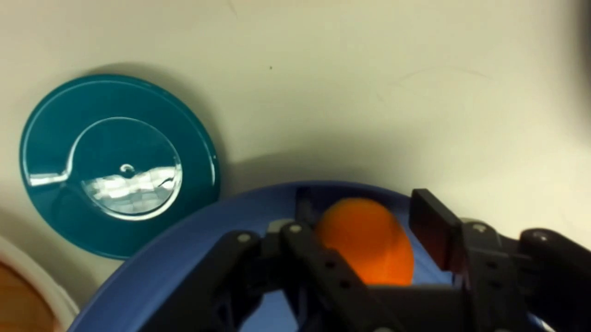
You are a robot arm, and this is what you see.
Give me the depth of the teal lid at (x=116, y=152). Answer in a sentence.
The depth is 18.0cm.
What's the distance to the white-rimmed dish at (x=46, y=286) from the camera position? Answer in a sentence.
I'd estimate 17.8cm.
In terms of distance to the camera, which is greater: the point at (x=359, y=249) or the point at (x=103, y=240)? Answer in a sentence.
It would be the point at (x=103, y=240).
Depth estimate for the point at (x=281, y=176), please. Tell me briefly.
Looks like 19.1cm.
Can you tell how far the point at (x=539, y=84) is from the camera? Answer in a sentence.
I'd say 18.3cm.
What's the camera's distance to the point at (x=194, y=222)? Answer in a sentence.
The depth is 17.0cm.
Is the point at (x=219, y=228) less than 26cm away from where the picture was taken? True or false?
true
